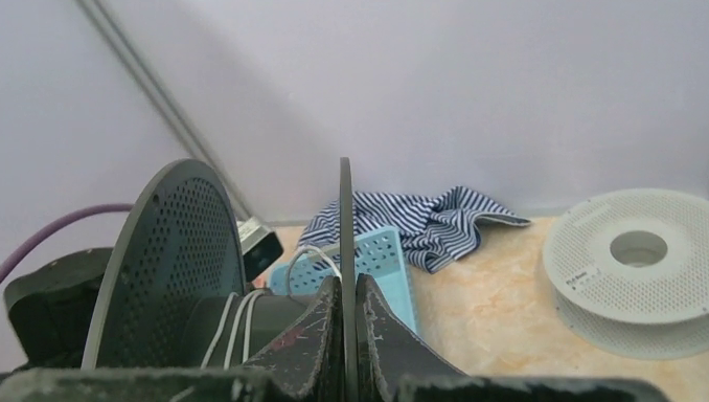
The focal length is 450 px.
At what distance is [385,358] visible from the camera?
0.265 feet

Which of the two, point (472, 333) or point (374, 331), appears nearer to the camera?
point (374, 331)

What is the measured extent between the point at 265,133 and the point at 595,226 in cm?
56.6

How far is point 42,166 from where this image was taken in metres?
0.68

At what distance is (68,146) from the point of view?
711 millimetres

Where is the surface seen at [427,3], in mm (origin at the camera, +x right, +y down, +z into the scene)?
(92, -248, 578)

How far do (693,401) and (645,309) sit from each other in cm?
9.4

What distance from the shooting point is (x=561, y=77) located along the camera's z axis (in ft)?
1.88

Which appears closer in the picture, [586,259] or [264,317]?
[264,317]

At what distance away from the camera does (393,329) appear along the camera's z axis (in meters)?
0.10

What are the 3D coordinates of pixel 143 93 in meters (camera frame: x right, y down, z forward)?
(-0.379, -0.192, 0.828)

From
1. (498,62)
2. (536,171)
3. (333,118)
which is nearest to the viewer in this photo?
(498,62)

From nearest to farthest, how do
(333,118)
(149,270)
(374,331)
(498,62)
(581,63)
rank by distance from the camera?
(374,331) → (149,270) → (581,63) → (498,62) → (333,118)

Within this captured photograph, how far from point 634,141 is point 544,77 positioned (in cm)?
14.8

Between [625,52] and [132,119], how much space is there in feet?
2.50

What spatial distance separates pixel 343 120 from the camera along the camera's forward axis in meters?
0.75

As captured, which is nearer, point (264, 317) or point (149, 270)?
point (149, 270)

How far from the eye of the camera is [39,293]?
267 mm

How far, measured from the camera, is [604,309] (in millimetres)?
445

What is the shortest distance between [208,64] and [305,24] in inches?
8.34

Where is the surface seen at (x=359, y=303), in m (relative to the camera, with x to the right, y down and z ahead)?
(0.001, 0.026, 0.116)

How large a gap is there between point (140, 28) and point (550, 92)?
0.66 meters

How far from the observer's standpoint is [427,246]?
0.69 m
